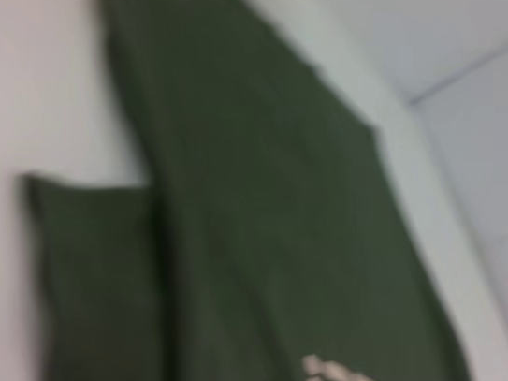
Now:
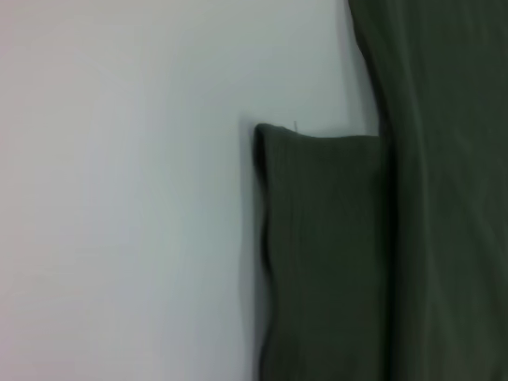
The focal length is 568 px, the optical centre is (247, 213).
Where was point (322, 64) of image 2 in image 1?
[89, 127]
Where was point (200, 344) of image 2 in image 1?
out of view
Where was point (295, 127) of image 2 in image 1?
[64, 179]
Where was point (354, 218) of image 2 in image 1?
[127, 258]
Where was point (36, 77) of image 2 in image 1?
out of view
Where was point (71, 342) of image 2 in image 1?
out of view
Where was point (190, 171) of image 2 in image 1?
out of view
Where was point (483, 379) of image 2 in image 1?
out of view
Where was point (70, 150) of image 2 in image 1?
out of view
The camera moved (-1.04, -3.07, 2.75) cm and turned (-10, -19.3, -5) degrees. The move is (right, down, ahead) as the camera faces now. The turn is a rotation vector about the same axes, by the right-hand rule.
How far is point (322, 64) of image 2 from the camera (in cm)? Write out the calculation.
Same point in image 1: (89, 127)
Lens distortion: small
Corrected for the turn = (89, 127) rotated by (10, 19.3, 5) degrees = (295, 20)
Shift in y = 20 - 64 = -44 px
Pixels from centre = 20 - 213 = -193 px
Depth = (focal length × move down - pixels from centre × move ahead) / shift = (568 × (-3.07) - (-193) × 2.75) / (-44) = (-1743.76 - (-530.75)) / (-44) = -1213.01 / (-44) = 27.6 cm
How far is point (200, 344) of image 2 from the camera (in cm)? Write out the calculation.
Same point in image 1: out of view, so can't triangulate
Depth by eye ≈ 19.0 cm
